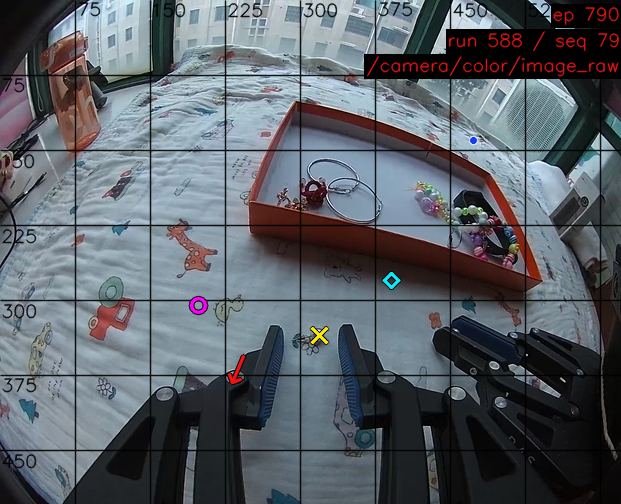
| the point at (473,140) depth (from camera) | 40.6 cm. |
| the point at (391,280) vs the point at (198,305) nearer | The point at (198,305). |
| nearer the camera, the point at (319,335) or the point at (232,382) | The point at (232,382). |
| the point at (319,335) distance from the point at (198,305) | 7.2 cm. |
